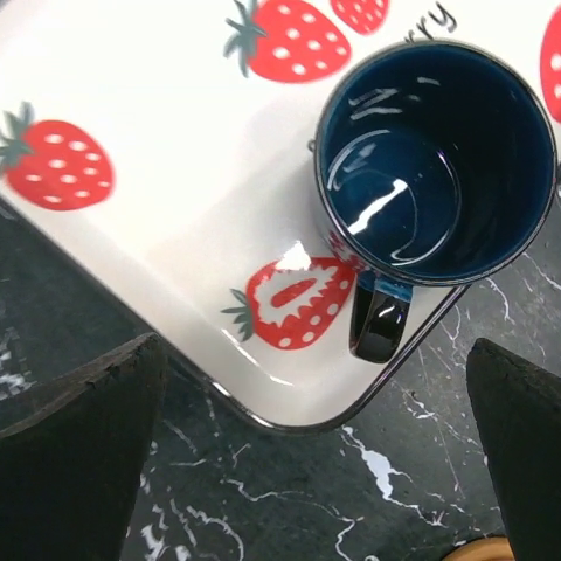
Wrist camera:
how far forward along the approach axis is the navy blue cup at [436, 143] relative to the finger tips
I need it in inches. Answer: 5.3 inches
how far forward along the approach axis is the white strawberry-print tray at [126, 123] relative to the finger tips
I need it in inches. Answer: 5.6 inches
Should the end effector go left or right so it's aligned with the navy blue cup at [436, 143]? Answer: Right
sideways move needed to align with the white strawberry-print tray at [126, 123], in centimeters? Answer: Left: 9.7 centimeters
